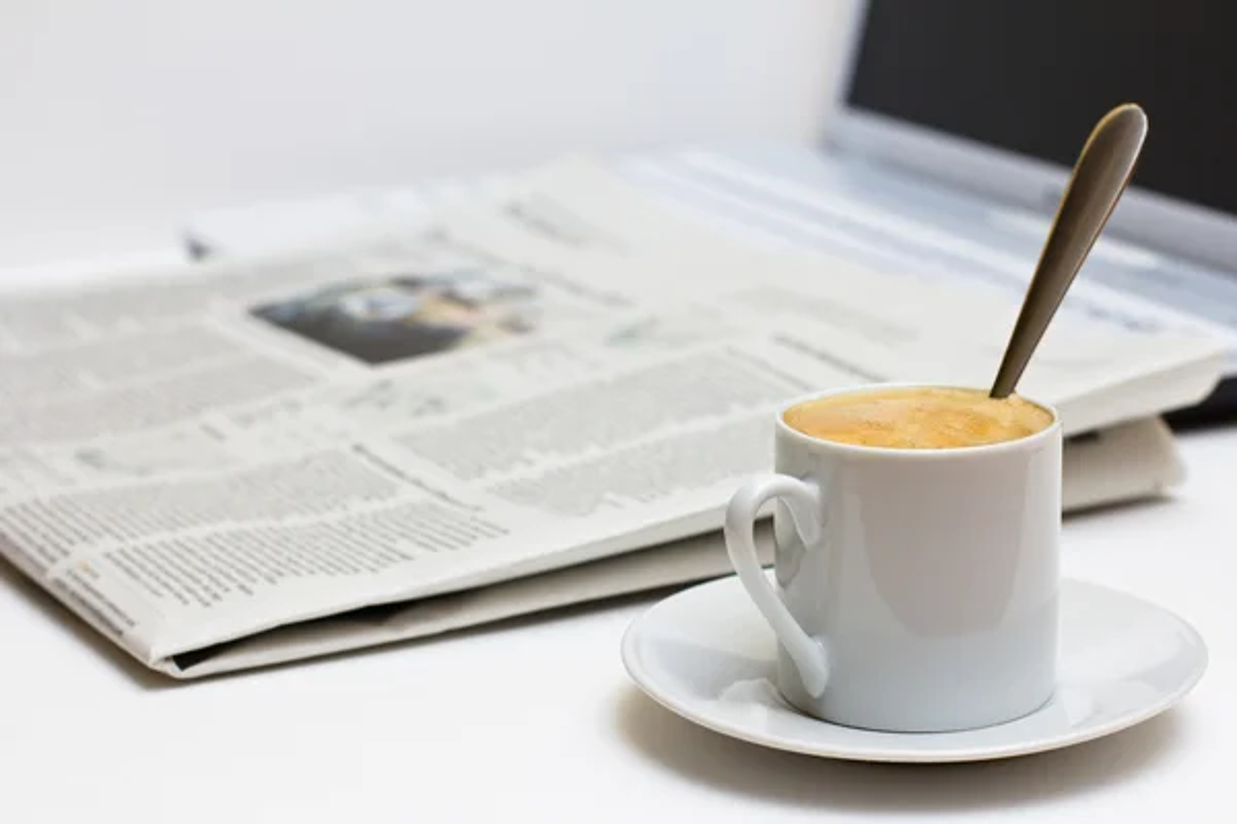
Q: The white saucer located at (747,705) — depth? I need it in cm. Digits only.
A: 57.3
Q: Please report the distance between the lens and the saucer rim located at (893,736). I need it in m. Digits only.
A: 0.557
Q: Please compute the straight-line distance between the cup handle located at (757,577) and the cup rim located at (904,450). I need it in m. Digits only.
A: 0.041
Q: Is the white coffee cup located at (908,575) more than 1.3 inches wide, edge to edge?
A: yes
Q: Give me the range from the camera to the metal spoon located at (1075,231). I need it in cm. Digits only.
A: 55.9
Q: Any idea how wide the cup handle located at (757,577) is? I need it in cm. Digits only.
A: 1.8
